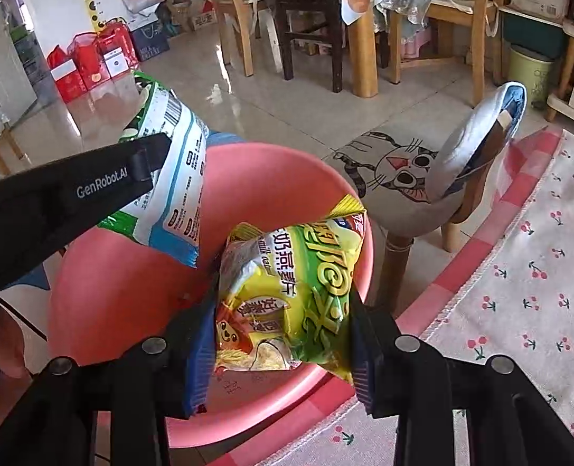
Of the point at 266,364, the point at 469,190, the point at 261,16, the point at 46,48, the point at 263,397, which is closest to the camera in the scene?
the point at 266,364

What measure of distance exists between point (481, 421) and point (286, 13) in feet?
5.258

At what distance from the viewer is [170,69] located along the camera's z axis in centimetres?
206.8

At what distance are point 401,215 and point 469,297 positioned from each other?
318 mm

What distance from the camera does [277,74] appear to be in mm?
1590

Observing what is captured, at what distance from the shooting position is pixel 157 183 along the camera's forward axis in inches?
6.28

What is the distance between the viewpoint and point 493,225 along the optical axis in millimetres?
228

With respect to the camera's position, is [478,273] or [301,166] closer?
[478,273]

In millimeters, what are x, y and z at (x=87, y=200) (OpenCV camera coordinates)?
(-50, -7, 70)

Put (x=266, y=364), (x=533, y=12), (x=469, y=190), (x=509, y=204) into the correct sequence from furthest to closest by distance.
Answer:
(x=533, y=12) → (x=469, y=190) → (x=509, y=204) → (x=266, y=364)

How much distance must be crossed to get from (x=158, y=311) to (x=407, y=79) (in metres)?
1.502

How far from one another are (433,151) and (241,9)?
52.65 inches

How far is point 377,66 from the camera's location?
1.401 meters

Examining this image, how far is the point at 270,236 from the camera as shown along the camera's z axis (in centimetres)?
10.4

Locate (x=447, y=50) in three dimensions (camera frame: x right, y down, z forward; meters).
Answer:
(0.907, -0.994, 1.444)

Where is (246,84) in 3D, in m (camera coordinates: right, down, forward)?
(-0.214, -0.781, 1.584)

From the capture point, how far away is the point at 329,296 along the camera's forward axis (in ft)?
0.314

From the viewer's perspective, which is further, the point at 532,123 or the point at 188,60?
the point at 188,60

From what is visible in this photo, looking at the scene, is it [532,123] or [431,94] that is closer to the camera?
[532,123]

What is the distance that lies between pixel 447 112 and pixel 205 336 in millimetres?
1341

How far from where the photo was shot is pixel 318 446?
0.494 ft

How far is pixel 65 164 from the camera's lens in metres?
0.061

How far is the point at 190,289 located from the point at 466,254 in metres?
0.264
